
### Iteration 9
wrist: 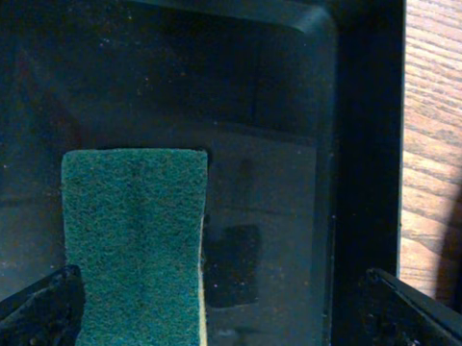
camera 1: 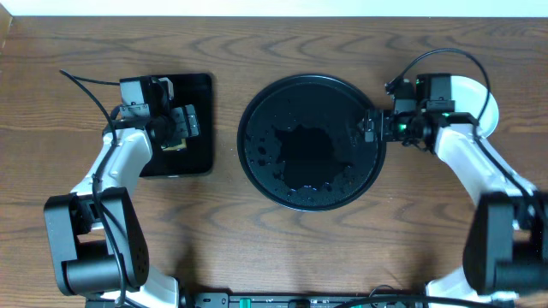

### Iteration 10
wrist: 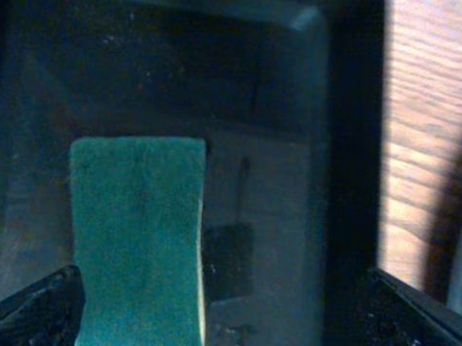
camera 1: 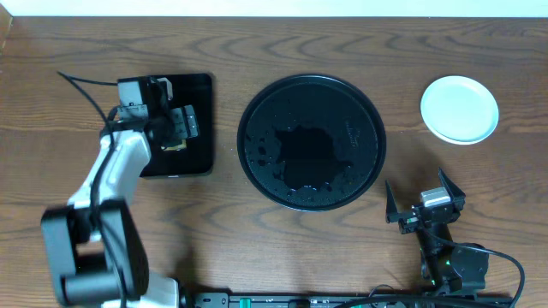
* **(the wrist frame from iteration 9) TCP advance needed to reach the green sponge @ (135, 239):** 28 mm
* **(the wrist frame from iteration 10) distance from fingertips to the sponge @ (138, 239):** 50 mm
